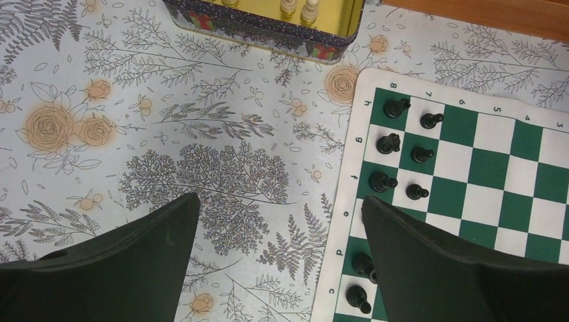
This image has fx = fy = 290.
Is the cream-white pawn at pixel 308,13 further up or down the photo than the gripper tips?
Up
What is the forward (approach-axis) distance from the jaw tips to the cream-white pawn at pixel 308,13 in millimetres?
200
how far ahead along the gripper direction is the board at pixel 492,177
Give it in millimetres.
95
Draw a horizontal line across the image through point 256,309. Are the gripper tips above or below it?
Above
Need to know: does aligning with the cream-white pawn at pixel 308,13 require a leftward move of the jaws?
Nope
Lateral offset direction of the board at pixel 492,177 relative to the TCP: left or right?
right
